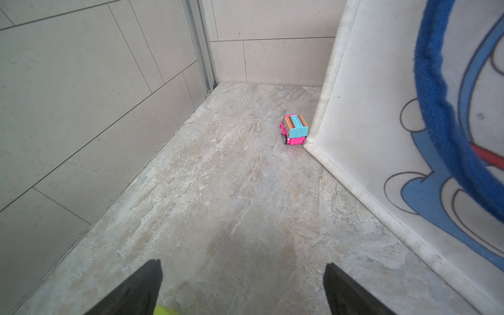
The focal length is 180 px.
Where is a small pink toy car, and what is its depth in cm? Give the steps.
Position in the image: (293, 125)
Edges: (290, 114), (298, 143)
Size in pixels = √((298 − 290)² + (143 − 114)²) = 30 px
True size ≈ 3.9 cm
Distance = focal length × true size ÷ size in pixels = 180 × 3.9 ÷ 30 = 23.4 cm
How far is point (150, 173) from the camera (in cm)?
25.6
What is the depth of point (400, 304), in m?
0.129
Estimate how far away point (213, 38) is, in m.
0.403
